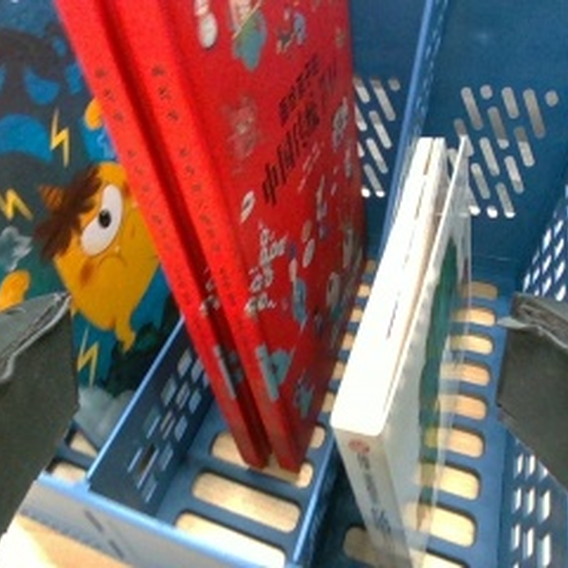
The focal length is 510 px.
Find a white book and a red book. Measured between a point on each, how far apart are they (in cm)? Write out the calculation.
White book: at (389, 412), depth ≈ 15.7 cm
Red book: at (140, 162), depth ≈ 14.8 cm
Gap across the image ≈ 10.5 cm
Depth gap = 15.7 - 14.8 = 0.9 cm
Straight-line distance = √(gap across the image² + depth gap²) = √(10.5² + 0.9²) = 10.5 cm
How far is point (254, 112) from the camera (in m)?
0.172
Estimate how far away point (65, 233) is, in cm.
22.2
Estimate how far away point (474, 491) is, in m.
0.263
